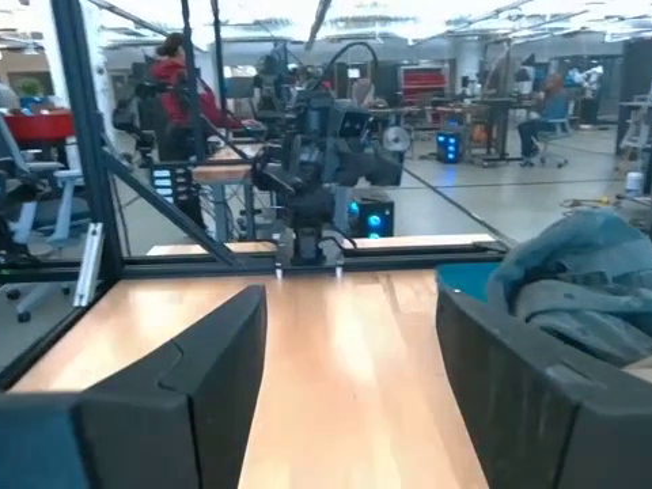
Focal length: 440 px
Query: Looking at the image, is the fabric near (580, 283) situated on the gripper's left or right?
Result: right
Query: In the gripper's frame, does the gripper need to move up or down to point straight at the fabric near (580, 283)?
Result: down
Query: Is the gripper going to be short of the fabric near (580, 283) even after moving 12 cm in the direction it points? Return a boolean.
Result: true
